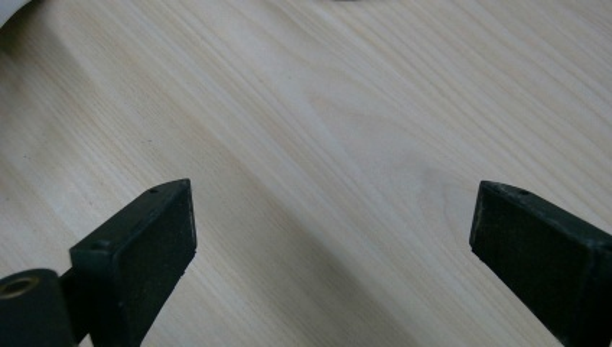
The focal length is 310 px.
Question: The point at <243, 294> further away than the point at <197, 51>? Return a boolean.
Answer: false

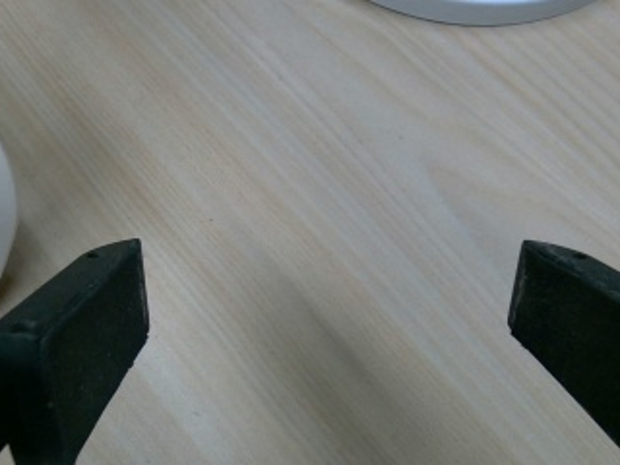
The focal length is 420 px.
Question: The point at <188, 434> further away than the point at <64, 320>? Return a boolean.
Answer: true

